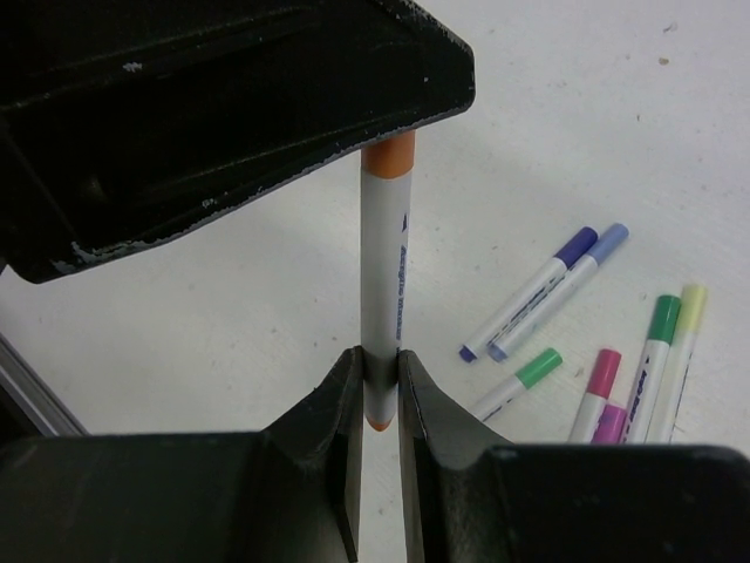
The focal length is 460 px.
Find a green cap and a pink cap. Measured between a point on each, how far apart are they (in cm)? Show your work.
Green cap: at (547, 360), depth ≈ 29.8 cm
Pink cap: at (607, 360), depth ≈ 28.9 cm
Gap in the image plane ≈ 3.5 cm
Depth gap = 29.8 − 28.9 = 0.9 cm
Distance = √(gap in the image plane² + depth gap²) = √(3.5² + 0.9²) = 3.6 cm
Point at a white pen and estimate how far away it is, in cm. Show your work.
Location: (584, 270)
Edge pixels: (492, 357), (626, 228)
Size in the image = √((626 − 492)² + (357 − 228)²) = 186 px
Physical size ≈ 12.4 cm
Depth = focal length × physical size ÷ size in the image = 460 × 12.4 ÷ 186 = 30.7 cm
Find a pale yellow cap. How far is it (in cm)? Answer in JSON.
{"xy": [694, 298], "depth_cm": 28.8}
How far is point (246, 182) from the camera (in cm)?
8.0
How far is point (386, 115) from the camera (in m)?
0.088
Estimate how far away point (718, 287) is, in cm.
29.0
